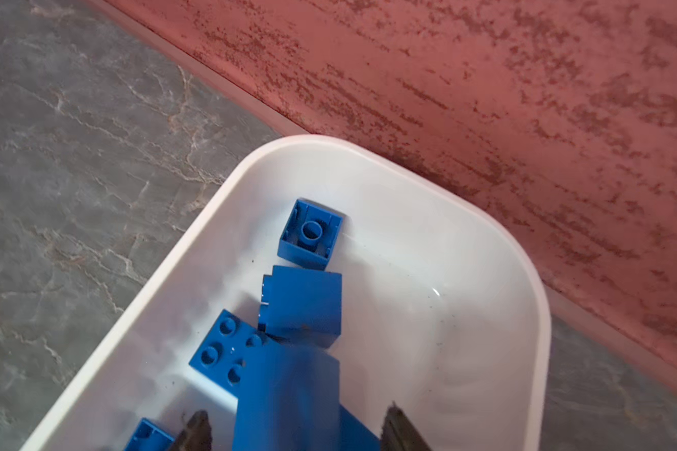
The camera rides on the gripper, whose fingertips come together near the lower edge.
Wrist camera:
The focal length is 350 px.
Prompt: The white bowl at x=443, y=256: left or right of the hand? Answer in JSON.
Response: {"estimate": "right"}

Prompt: From fingertips to the motion-blurred blue brick at x=287, y=394, what's the distance, in m? Answer in JSON.
Response: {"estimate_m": 0.045}

Prompt: Along the direction of approach, how far does the white bowl at x=443, y=256 lie ahead of the tips, in m? Answer in JSON.
Response: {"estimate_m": 0.114}

